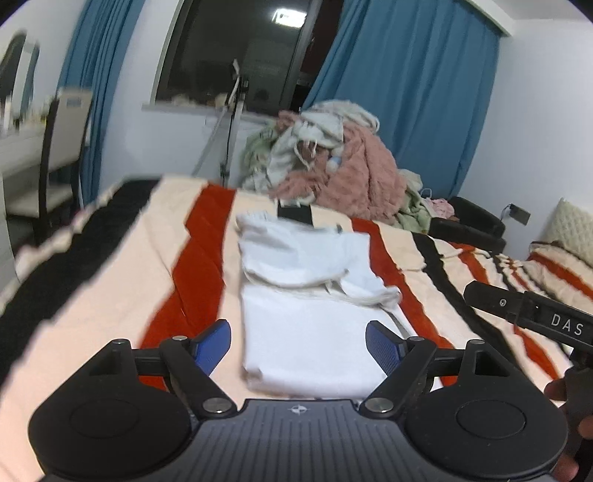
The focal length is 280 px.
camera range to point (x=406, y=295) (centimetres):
50.9
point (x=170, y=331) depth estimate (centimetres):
26.7
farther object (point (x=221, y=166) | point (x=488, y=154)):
point (x=488, y=154)
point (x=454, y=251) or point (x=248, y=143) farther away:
point (x=248, y=143)
